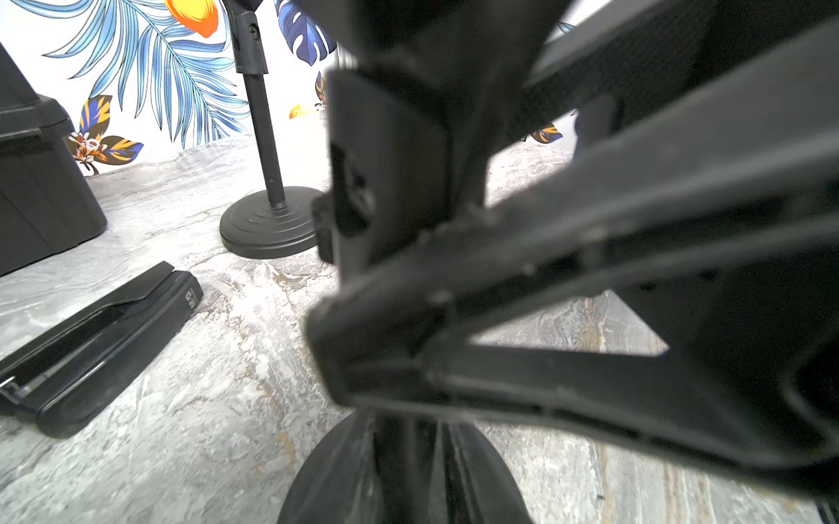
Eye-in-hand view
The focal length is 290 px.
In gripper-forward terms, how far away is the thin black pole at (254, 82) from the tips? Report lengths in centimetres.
21.5 cm
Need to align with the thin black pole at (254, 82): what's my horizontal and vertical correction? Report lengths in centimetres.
13.2 cm to the left, 9.3 cm up
